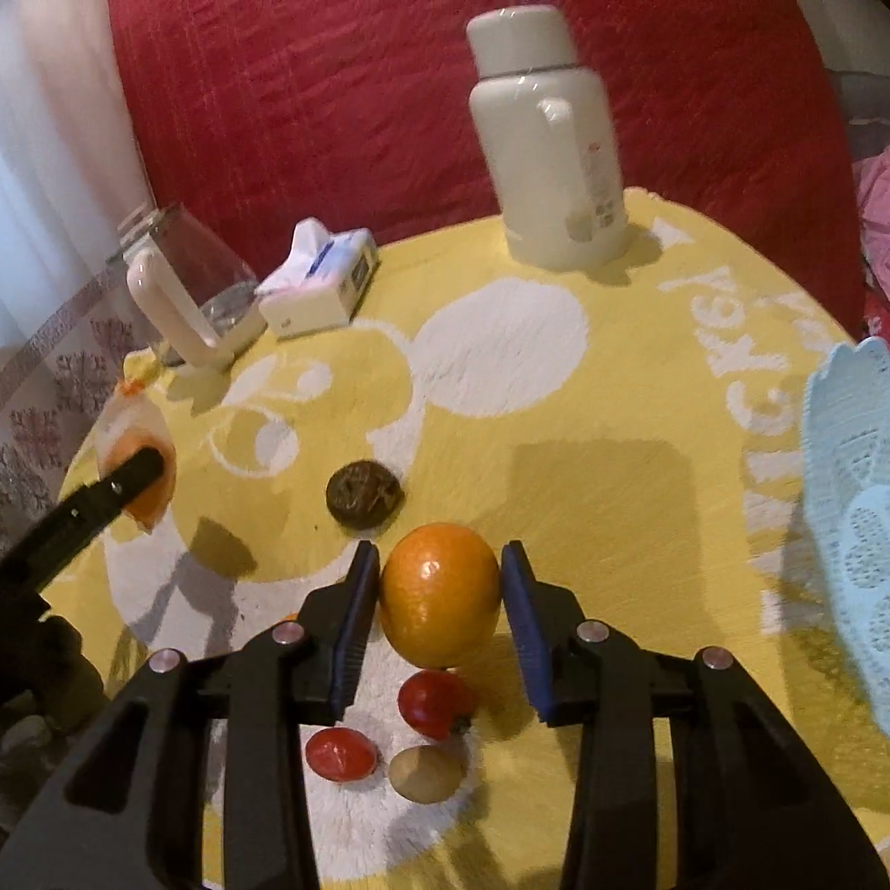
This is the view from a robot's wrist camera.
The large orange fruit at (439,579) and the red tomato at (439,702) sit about 3 in from each other.
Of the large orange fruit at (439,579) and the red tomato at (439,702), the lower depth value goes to the large orange fruit.
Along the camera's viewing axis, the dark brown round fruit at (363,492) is 9 in out.
